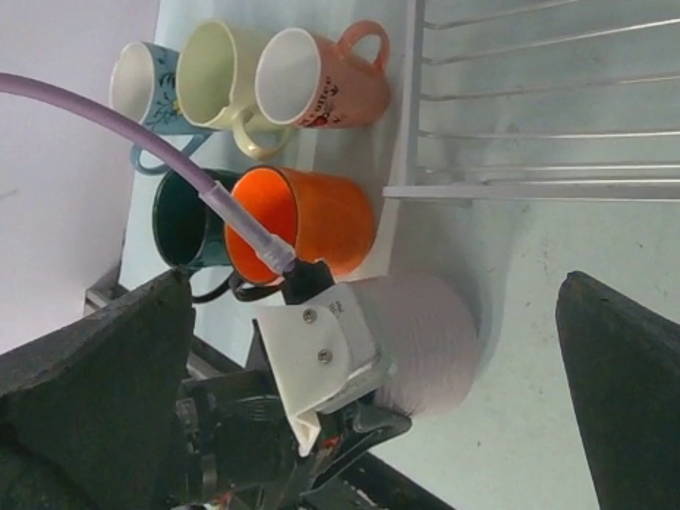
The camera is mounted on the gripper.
depth from camera for the handle at column 364, row 28
Roughly is fine.

43 cm.

Does the pink cup at column 321, row 90 have a width larger than 4 cm? Reply YES or NO.

YES.

How much does the pink cup at column 321, row 90 measure along its longest side? Roughly is fine.

9 cm.

What's the depth of the orange cup at column 308, row 204 in this frame? Roughly is fine.

45 cm.

Tell me the distance from the viewpoint to the pink cup at column 321, row 90. Roughly is fine.

43 cm.

Tell me how far into the scene the blue cup at column 139, row 93 sits, measured from the camera. Roughly is fine.

57 cm.

